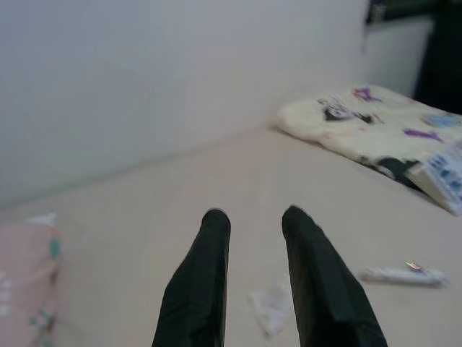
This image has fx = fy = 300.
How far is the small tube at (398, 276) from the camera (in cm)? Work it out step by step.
Physical size ≈ 15.3 cm
Opposite edges: (359, 275), (446, 278)
Size in pixels = √((446 - 359)² + (278 - 275)²) = 87 px
Distance = focal length × physical size / size in pixels = 300 × 15.3 / 87 = 52.8 cm
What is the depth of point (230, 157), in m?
0.950
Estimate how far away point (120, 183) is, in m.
0.855
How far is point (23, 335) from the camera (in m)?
0.409
